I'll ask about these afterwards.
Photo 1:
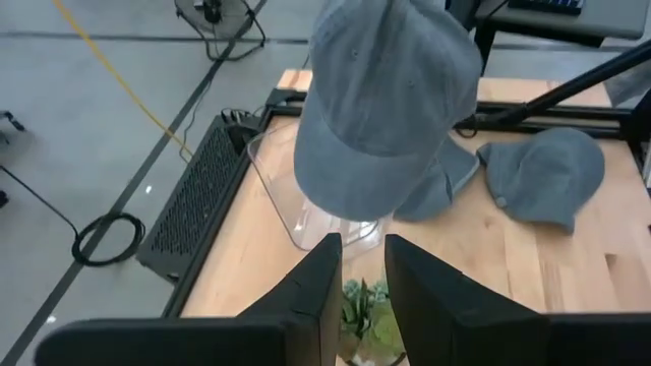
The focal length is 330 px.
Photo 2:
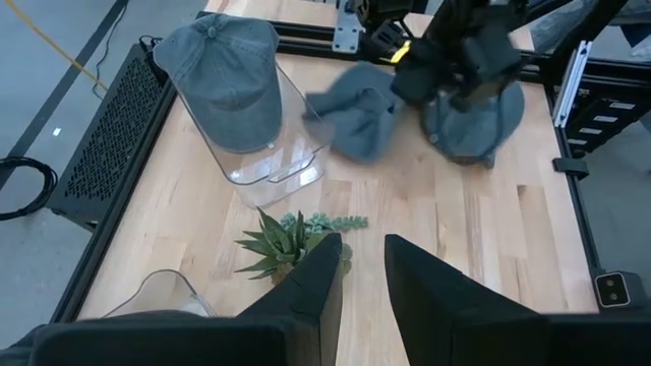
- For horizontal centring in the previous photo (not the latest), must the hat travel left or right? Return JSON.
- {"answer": "left"}
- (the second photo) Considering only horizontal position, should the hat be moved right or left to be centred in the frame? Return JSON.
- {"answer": "right"}
